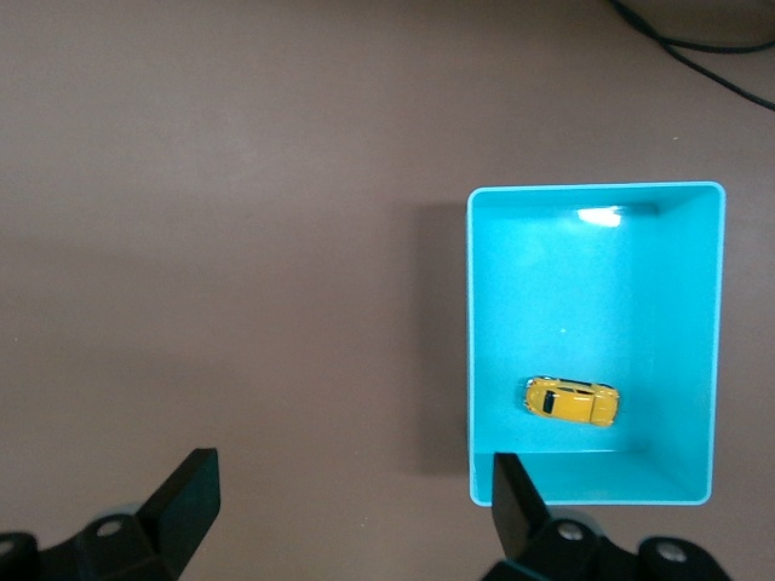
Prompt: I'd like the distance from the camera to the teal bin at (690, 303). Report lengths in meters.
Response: 0.450 m

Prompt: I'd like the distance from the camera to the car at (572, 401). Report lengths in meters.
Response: 0.522 m

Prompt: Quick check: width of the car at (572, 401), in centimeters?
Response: 4.5 cm

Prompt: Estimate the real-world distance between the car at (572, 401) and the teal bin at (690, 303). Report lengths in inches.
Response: 6.3 in

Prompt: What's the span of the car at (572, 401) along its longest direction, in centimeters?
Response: 10.2 cm

